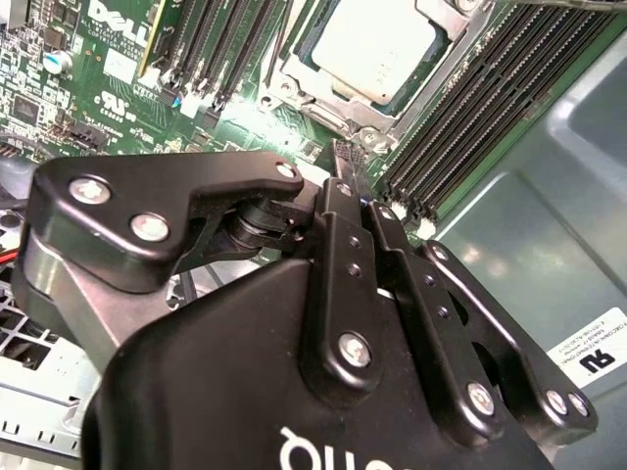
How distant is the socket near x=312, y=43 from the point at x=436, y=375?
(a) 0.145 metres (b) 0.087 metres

a

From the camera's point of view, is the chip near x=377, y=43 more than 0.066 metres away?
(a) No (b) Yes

b

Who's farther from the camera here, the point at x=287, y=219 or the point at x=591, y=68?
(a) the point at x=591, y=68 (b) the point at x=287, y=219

a

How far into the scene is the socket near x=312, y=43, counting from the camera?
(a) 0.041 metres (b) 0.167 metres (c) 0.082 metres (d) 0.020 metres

b

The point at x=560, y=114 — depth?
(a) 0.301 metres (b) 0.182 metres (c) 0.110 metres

b

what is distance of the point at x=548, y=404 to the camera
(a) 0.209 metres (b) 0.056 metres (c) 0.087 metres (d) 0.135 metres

c

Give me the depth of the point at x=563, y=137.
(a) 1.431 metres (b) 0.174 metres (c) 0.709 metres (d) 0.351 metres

b

